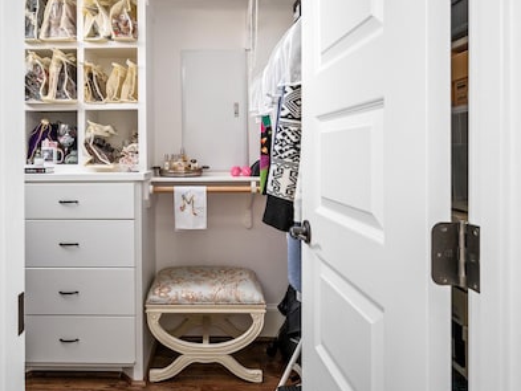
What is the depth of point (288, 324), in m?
2.426
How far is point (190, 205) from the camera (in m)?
2.389
